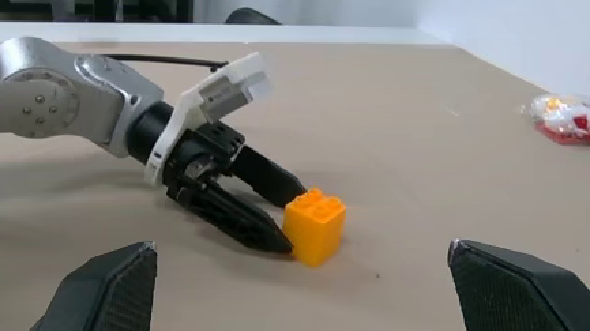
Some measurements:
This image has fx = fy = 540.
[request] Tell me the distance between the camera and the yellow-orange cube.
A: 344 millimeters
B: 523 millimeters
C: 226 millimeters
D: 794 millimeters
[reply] A: 344 millimeters
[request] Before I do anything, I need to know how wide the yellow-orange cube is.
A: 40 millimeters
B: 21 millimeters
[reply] A: 40 millimeters
